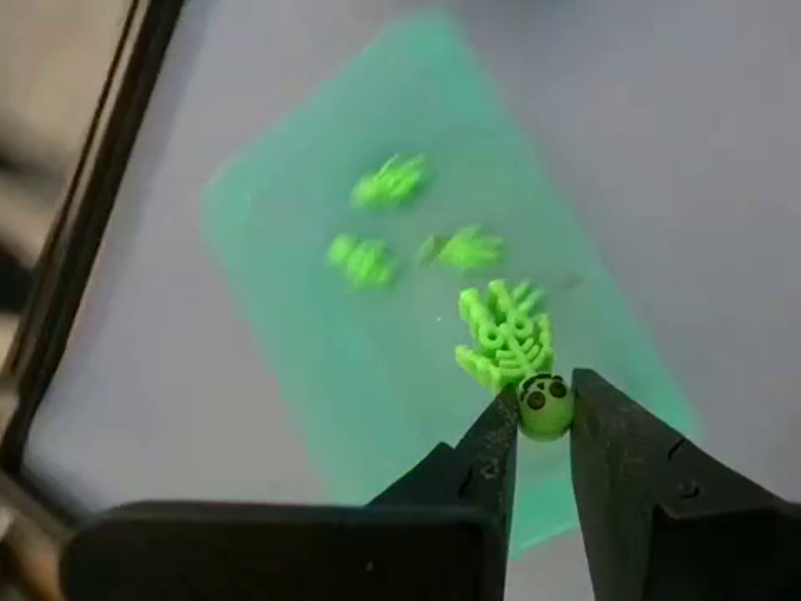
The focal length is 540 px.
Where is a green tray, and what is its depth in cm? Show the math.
Position in the image: (384, 399)
Endpoints: (280, 387), (571, 213)
Size in the image = sqrt((571 - 280)^2 + (387 - 213)^2) = 339 px
Real size ≈ 17.4 cm
Depth = focal length * real size / size in the image = 540 * 17.4 / 339 = 27.7 cm
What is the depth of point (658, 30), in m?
0.231
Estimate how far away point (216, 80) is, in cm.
30.9
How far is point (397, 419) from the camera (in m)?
0.262
